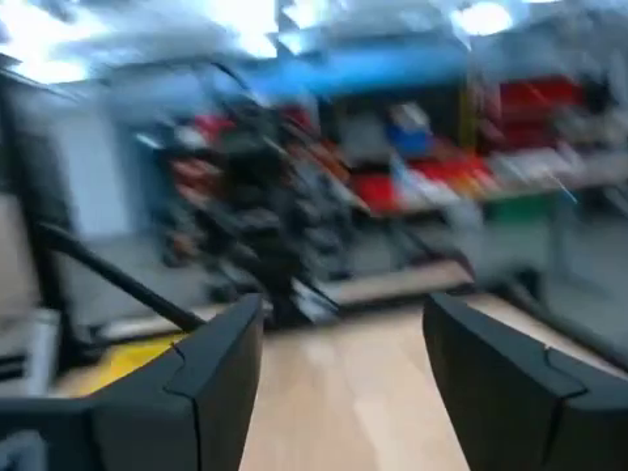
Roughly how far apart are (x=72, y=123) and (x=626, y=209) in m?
5.536

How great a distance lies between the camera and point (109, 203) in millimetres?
4480

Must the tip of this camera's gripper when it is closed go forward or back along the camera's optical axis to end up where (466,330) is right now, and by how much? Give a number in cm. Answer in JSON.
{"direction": "back", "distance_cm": 2.6}

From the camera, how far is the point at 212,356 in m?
0.070

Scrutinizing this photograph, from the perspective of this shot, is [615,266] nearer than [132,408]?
No

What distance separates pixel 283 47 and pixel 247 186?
415.2 cm

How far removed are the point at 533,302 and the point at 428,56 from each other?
411.6 cm

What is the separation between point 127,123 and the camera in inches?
170.26

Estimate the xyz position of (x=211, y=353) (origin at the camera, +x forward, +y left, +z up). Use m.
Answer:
(0.071, 0.017, -0.020)

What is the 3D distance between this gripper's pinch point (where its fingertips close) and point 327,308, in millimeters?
618

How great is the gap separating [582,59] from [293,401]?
4.944 m

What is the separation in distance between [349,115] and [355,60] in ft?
1.763

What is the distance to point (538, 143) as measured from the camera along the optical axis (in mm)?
4216

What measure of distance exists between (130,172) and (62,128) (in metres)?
0.833

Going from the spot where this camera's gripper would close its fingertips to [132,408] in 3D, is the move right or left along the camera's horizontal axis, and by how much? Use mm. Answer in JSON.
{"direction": "left", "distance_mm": 26}

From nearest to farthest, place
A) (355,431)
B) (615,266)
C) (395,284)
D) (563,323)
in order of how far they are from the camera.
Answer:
(355,431) < (563,323) < (395,284) < (615,266)

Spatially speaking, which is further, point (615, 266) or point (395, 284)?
point (615, 266)

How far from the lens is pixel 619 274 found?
115.00 inches

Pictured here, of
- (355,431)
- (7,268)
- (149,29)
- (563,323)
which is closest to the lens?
(355,431)

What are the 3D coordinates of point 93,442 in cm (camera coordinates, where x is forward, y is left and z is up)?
(3.5, 1.9, -1.8)

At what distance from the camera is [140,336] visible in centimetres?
71.7

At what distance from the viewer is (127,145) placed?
4366 millimetres

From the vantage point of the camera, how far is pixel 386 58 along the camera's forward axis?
13.949 feet

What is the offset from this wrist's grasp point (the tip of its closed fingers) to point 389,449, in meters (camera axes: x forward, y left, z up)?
(0.301, -0.066, -0.189)

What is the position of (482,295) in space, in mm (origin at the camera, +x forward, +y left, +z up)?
(737, -290, -103)

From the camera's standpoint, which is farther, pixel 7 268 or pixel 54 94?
pixel 54 94

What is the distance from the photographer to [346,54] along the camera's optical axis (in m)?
4.211
